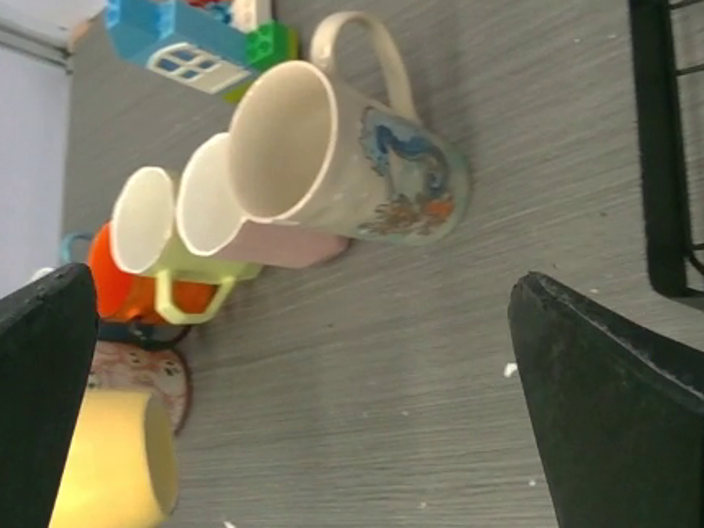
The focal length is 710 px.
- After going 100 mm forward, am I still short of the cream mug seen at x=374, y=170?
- Yes
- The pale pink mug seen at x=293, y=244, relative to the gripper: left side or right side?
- Left
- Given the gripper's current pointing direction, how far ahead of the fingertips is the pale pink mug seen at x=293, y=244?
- 20.9 cm
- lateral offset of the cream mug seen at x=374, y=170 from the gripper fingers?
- 3.5 cm to the right
